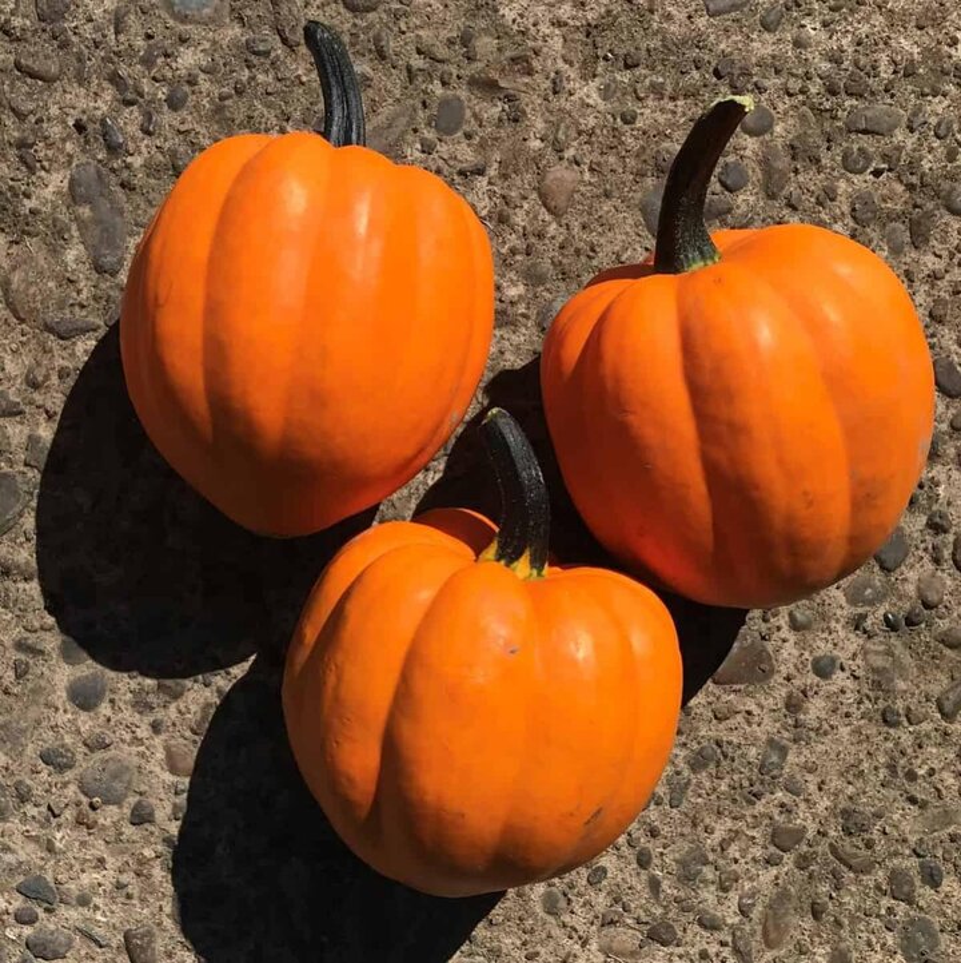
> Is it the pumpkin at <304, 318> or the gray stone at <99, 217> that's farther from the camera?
gray stone
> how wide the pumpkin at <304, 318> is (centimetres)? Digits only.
10.3
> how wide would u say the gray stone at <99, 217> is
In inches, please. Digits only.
0.6
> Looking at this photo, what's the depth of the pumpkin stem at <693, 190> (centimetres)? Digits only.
50.0
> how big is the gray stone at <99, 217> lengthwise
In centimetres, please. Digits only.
3.9
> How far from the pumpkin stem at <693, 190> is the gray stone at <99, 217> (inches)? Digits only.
7.9
